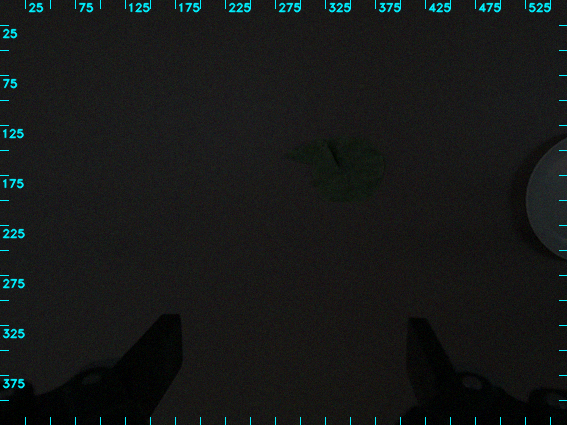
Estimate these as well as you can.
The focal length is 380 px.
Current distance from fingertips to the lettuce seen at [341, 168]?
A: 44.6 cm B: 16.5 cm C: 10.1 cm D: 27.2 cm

A

